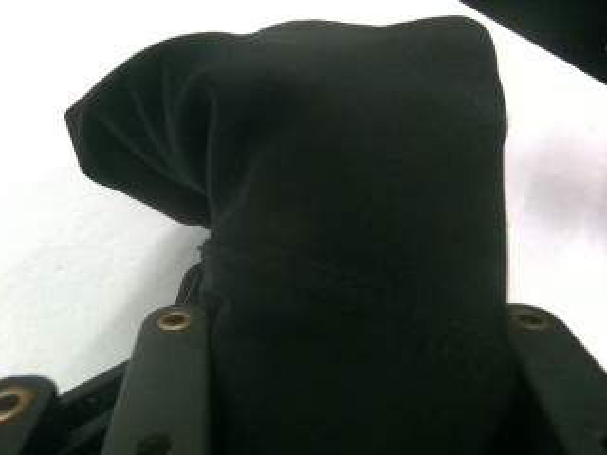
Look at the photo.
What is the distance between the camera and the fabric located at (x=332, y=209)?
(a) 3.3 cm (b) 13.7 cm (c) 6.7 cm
c
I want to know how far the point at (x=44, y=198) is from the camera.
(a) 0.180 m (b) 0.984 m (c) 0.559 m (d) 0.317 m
a
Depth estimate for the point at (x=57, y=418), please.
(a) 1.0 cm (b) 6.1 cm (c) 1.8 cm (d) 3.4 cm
b
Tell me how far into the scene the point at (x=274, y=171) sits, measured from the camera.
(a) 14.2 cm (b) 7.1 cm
b
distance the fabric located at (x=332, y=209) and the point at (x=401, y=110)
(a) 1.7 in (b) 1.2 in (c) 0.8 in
c
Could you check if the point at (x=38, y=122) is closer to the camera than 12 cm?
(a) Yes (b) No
b
